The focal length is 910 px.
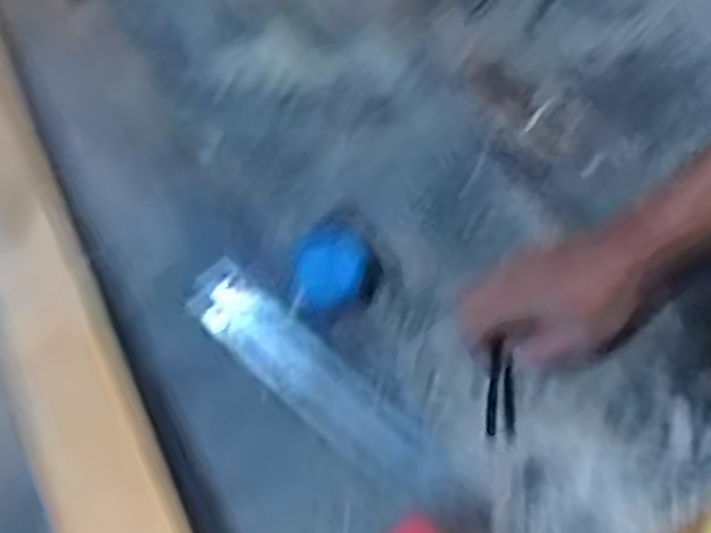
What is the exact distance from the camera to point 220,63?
0.906m

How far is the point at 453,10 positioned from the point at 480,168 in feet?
0.700

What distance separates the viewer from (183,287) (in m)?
0.736

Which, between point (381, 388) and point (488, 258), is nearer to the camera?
point (381, 388)

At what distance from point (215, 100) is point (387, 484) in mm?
436

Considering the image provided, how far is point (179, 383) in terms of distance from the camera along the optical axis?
68.1cm

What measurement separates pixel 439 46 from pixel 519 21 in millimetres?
88

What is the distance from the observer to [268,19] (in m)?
0.951

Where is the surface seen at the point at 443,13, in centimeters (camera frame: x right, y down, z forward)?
(9.0, -26.1, 93.7)

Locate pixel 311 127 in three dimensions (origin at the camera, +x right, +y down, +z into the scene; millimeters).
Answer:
(-42, -134, 872)

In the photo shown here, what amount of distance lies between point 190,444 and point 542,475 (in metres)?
0.250

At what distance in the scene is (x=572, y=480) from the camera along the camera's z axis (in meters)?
0.635

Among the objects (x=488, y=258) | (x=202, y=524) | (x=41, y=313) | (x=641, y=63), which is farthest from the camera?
(x=641, y=63)

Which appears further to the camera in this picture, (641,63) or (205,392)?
(641,63)

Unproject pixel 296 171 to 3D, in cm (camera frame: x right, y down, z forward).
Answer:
(-5.4, -8.8, 83.3)

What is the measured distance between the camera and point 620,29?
906mm

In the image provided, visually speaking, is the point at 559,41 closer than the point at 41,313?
No

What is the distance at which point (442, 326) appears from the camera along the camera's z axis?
71.4 centimetres

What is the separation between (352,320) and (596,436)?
0.202m

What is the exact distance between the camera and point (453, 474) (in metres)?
0.635

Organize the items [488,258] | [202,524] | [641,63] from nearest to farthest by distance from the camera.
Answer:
[202,524] < [488,258] < [641,63]

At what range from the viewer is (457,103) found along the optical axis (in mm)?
869

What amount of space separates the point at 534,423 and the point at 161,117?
454 millimetres
